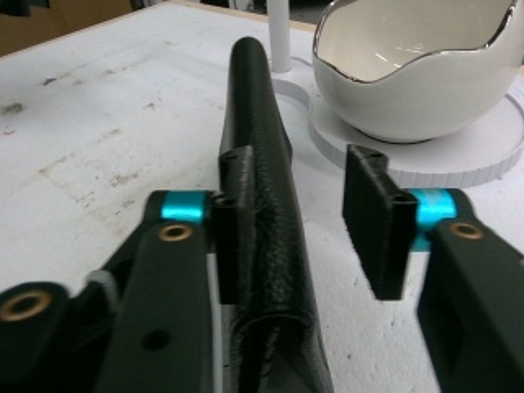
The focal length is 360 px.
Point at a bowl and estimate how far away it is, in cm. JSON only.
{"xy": [418, 59], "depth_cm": 19.1}
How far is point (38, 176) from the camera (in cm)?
28.9
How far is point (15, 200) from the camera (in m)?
0.268
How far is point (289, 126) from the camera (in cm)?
31.0
